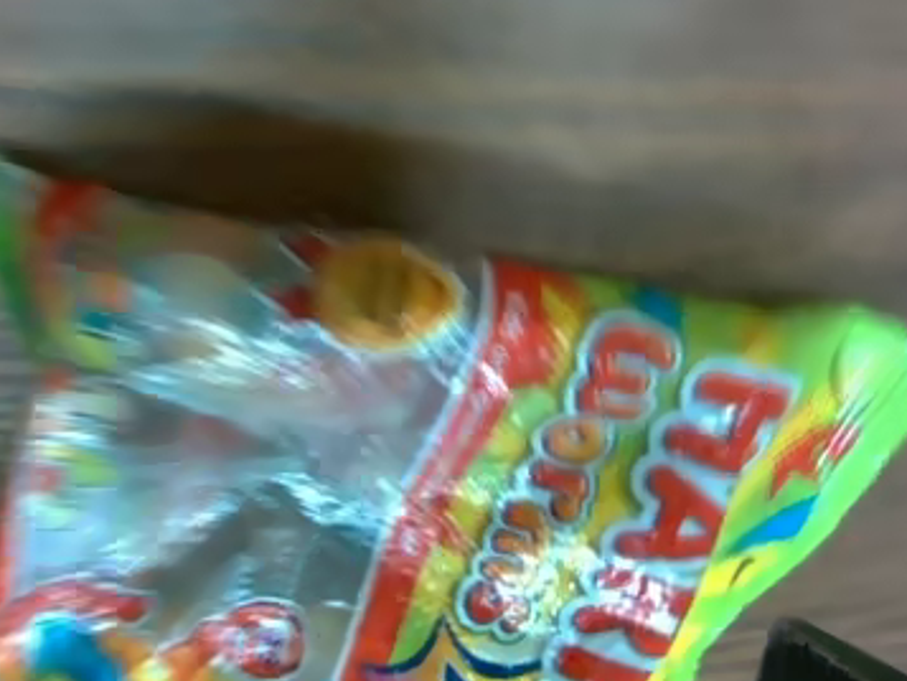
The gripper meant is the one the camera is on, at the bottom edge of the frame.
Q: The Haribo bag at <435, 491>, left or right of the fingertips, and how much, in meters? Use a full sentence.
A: The sideways correction needed to align the end effector with the Haribo bag at <435, 491> is 0.014 meters to the right.
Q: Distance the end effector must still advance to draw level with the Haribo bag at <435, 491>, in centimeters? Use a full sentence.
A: The approach-axis offset between the TCP and the Haribo bag at <435, 491> is 4.5 centimeters.
